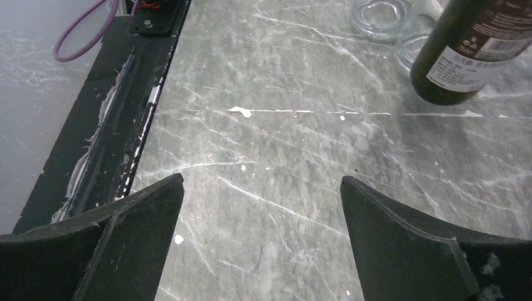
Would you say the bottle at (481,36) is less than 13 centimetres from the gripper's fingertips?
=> Nope
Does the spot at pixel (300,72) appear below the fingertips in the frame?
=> Nope
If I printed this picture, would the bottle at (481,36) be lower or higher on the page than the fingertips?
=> Higher
